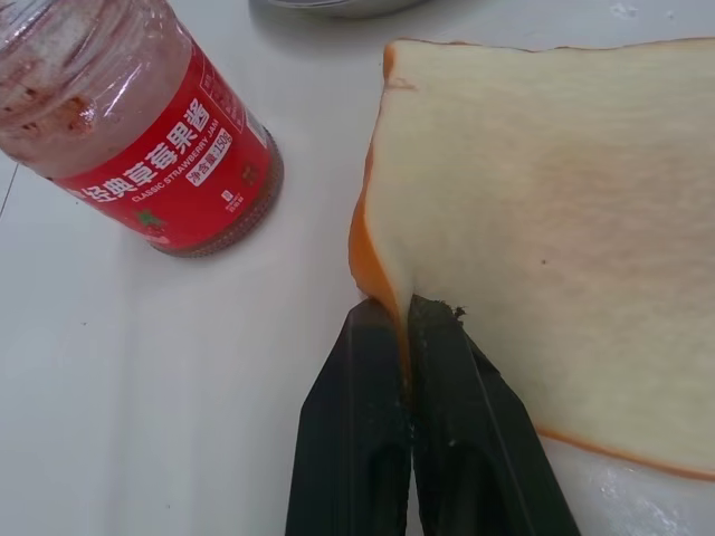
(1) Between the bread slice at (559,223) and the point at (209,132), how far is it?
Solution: Straight line: 3.7 inches.
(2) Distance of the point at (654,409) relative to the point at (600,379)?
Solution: I get 0.5 inches.
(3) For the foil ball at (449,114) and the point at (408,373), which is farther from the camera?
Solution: I don't see any foil ball in this image.
